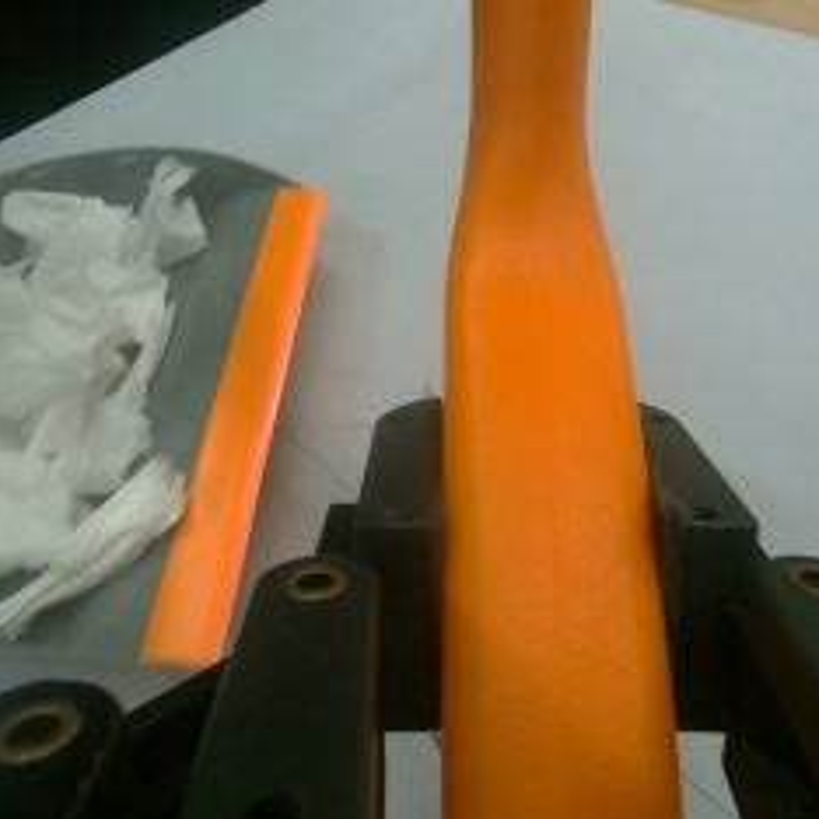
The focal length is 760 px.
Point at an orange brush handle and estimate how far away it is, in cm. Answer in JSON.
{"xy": [561, 729], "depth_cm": 7.2}
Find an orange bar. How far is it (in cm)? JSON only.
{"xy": [194, 596], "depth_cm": 17.5}
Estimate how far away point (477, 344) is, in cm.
9.5
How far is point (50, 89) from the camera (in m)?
0.41
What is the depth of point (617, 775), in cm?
7.0
